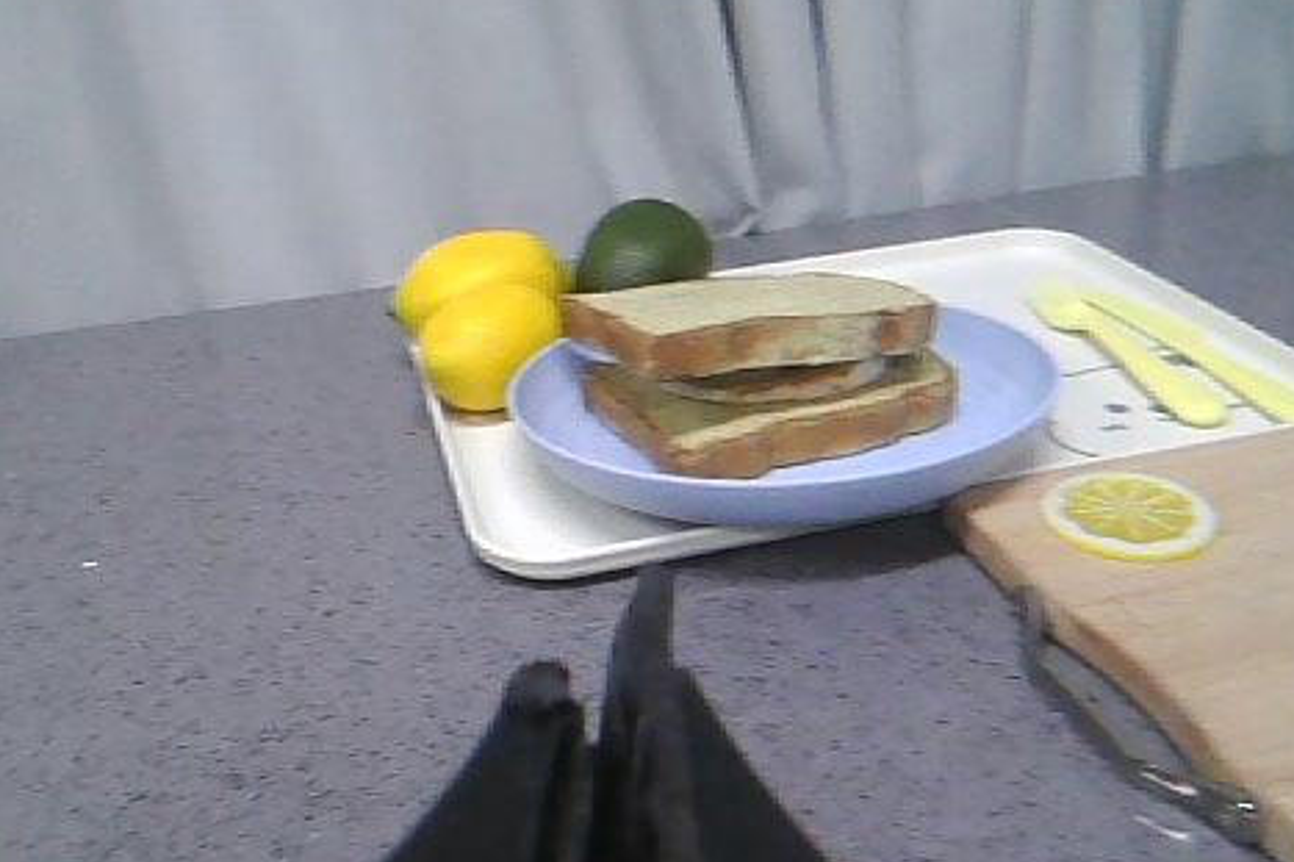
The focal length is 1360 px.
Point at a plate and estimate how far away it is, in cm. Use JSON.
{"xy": [1007, 370], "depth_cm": 57.0}
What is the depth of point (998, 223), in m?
0.83
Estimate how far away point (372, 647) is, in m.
0.47
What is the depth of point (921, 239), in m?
0.82
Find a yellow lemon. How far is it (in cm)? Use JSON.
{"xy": [469, 259], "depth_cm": 65.5}
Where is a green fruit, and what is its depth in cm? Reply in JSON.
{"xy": [649, 239], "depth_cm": 66.3}
